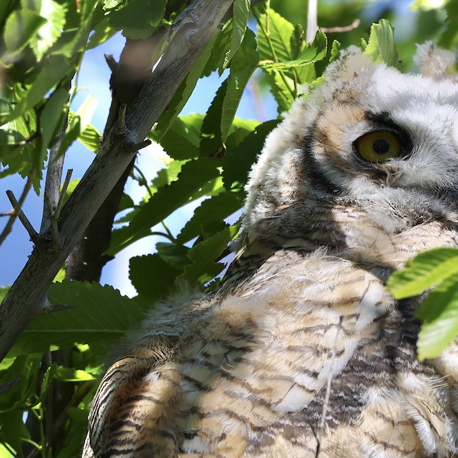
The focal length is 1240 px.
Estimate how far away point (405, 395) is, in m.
0.68
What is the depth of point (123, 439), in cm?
66.3
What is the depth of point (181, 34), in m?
0.59
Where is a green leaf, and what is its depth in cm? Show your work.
Pixel: (80, 319)
Endpoints: (12, 347), (136, 302)
Apparent span = √((136 - 12)² + (347 - 302)²) = 132 px
Real span ≈ 7.5 cm
Distance = focal length · real span / apparent span = 1240 · 7.5 / 132 = 70.5 cm
